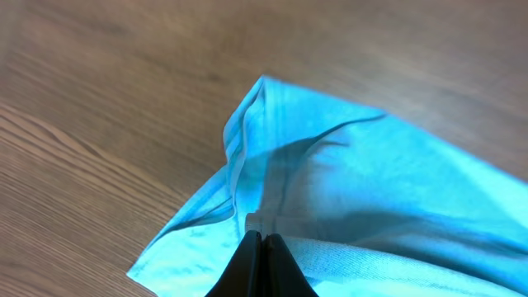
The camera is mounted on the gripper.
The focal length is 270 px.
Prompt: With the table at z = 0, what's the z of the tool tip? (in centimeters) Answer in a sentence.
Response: The drop is 17.2 cm.

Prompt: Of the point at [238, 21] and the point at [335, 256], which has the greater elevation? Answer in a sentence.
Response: The point at [335, 256] is higher.

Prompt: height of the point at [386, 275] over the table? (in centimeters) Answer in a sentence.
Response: Its height is 2.1 cm.

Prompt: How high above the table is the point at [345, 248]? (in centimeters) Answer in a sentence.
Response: It's 1.8 cm up.

